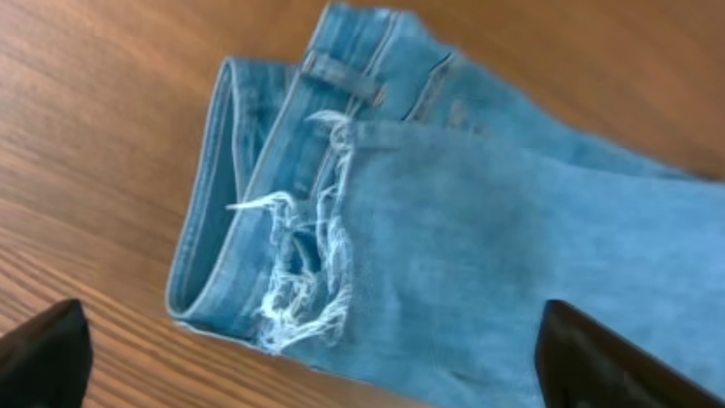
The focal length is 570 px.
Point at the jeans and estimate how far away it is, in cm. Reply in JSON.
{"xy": [408, 208], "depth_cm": 33.1}
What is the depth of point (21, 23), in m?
0.316
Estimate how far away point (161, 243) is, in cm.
32.8
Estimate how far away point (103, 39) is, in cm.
33.0
